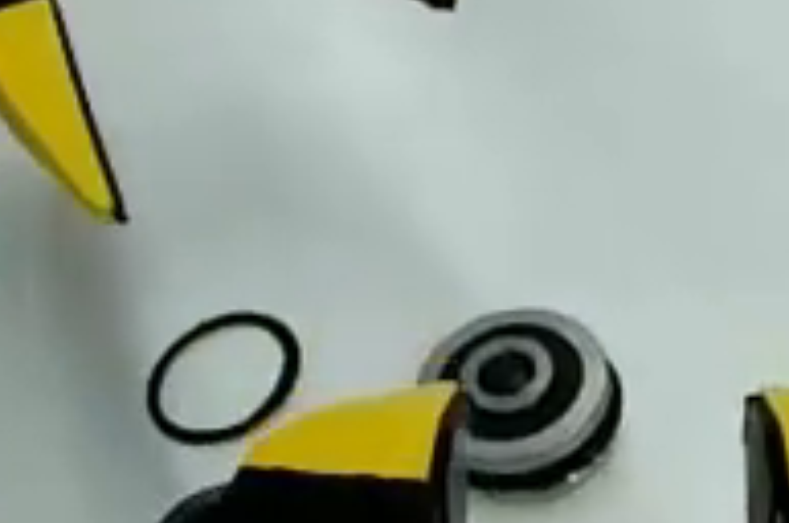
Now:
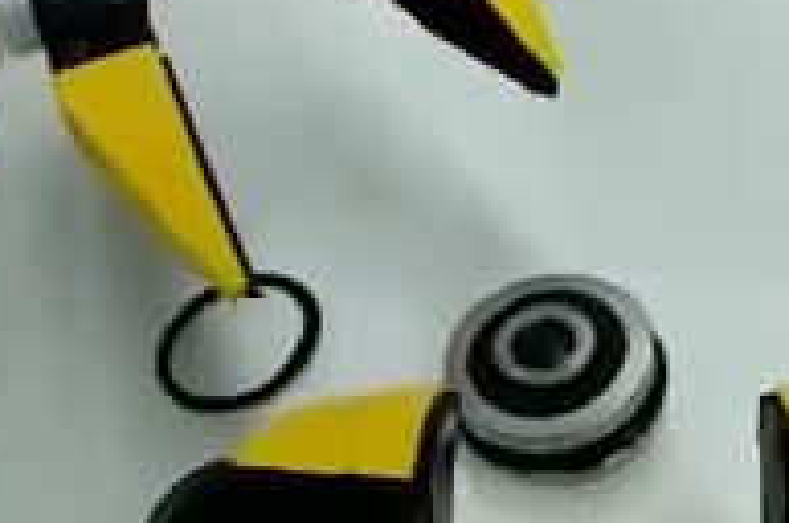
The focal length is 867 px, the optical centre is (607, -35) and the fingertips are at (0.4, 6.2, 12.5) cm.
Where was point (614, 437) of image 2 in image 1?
[574, 457]
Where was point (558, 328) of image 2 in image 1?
[519, 359]
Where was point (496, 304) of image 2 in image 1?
[462, 337]
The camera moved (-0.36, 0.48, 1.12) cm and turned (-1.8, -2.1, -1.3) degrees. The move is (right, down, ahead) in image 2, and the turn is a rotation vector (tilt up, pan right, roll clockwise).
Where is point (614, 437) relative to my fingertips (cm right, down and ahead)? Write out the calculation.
Same point in image 1: (574, 457)
Lens distortion: too large to triangulate
Estimated depth ≈ 13.6 cm
Right of the camera ≈ 0.1 cm
Down from the camera ≈ 8.3 cm
From the fingertips = (right, down, depth) - fingertips = (0.1, 8.3, 13.6) - (0.4, 6.2, 12.5) = (-0.3, 2.1, 1.1) cm
Between the fingers? no
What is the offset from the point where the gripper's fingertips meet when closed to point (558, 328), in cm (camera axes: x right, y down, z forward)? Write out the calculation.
Same point in image 1: (519, 359)
Lens distortion: too large to triangulate
Estimated depth ≈ 15.4 cm
Right of the camera ≈ -0.9 cm
Down from the camera ≈ 6.9 cm
From the fingertips = (right, down, depth) - fingertips = (-0.9, 6.9, 15.4) - (0.4, 6.2, 12.5) = (-1.3, 0.7, 2.9) cm
Between the fingers? no
